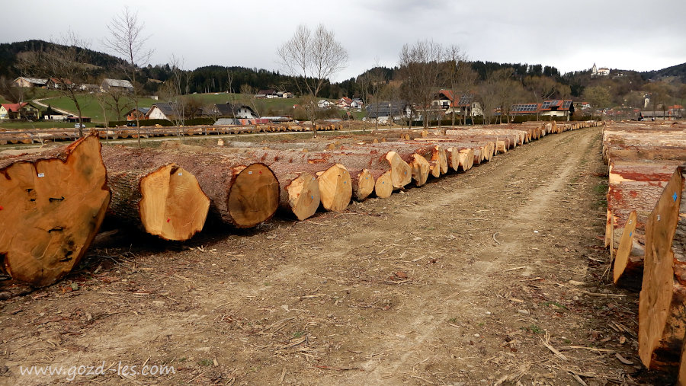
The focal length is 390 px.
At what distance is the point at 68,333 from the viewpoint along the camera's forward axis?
3.40 metres

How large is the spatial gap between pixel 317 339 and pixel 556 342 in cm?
199

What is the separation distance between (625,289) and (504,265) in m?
1.27

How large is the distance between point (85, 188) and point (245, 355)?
2917mm

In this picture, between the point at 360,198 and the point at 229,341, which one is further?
the point at 360,198

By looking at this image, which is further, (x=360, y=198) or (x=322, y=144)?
(x=322, y=144)

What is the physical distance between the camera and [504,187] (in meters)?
10.5

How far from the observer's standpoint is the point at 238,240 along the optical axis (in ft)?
20.0

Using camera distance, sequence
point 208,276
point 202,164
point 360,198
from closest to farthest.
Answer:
point 208,276
point 202,164
point 360,198

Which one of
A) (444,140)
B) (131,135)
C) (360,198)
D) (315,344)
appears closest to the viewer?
(315,344)

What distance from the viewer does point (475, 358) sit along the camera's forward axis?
10.1ft

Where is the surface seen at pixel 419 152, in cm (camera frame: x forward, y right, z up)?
(1121, 218, 115)

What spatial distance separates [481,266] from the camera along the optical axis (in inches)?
195

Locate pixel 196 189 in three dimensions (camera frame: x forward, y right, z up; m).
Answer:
(5.50, -2.05, 0.05)

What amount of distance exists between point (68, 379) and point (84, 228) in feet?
7.22

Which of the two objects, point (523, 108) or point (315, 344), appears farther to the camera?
point (523, 108)

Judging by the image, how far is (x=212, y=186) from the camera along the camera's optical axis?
19.4 feet

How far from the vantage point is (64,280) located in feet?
14.4

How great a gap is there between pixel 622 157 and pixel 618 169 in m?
3.95

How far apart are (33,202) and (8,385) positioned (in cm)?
203

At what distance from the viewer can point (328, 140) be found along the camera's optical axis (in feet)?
61.3

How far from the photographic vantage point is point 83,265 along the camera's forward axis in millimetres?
4801

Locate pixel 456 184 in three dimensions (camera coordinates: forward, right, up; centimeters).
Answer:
(1124, 326, 24)
